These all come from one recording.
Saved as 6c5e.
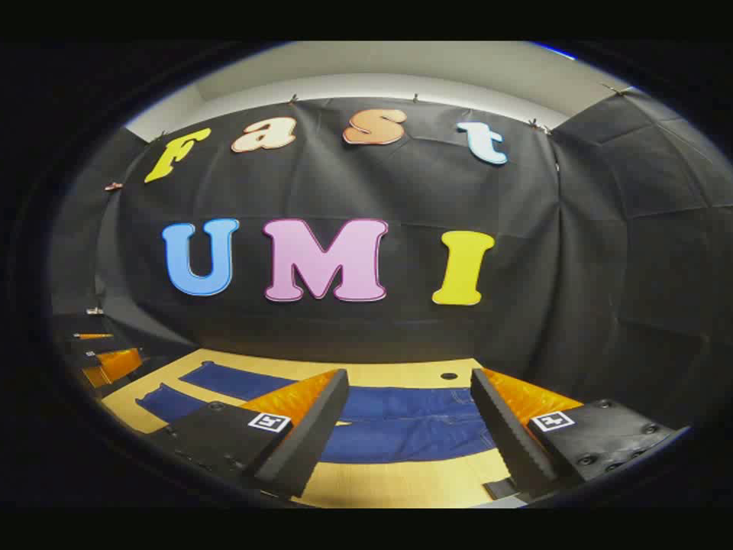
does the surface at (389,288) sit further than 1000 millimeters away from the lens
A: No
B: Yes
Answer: A: No
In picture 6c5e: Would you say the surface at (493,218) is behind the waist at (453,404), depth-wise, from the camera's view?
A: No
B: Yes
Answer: B: Yes
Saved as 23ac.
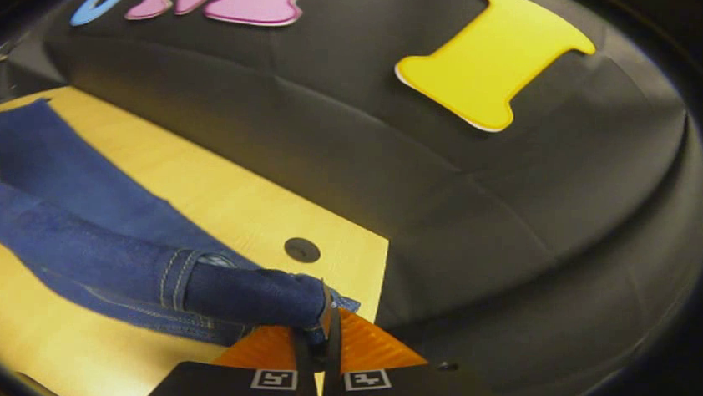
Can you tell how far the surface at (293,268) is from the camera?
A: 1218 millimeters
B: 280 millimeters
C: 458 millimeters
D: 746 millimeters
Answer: C: 458 millimeters
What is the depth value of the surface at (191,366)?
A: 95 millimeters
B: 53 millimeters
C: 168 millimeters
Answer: B: 53 millimeters
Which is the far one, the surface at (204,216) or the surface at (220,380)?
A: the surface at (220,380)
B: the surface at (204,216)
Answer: B: the surface at (204,216)
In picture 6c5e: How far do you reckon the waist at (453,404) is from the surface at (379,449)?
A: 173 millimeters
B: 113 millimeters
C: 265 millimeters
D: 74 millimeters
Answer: C: 265 millimeters
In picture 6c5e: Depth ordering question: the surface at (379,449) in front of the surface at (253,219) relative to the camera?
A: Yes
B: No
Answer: A: Yes
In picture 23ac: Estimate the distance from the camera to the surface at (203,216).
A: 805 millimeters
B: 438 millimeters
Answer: B: 438 millimeters
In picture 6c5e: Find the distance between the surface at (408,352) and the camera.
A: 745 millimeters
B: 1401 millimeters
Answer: A: 745 millimeters
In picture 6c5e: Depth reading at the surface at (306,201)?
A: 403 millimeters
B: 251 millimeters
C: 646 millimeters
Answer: C: 646 millimeters
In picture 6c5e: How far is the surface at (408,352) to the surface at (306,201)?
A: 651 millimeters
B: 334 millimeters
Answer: A: 651 millimeters
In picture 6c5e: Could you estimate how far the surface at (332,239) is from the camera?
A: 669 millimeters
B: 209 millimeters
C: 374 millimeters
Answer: A: 669 millimeters
